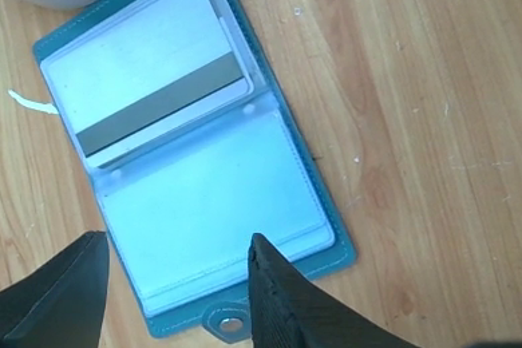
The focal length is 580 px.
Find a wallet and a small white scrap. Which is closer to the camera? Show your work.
Wallet: at (166, 97), depth ≈ 25.9 cm
Small white scrap: at (32, 106), depth ≈ 29.8 cm
Depths: 25.9 < 29.8
Closer: wallet
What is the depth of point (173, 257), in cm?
26.3
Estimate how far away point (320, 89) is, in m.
0.249
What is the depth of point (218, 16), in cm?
24.8
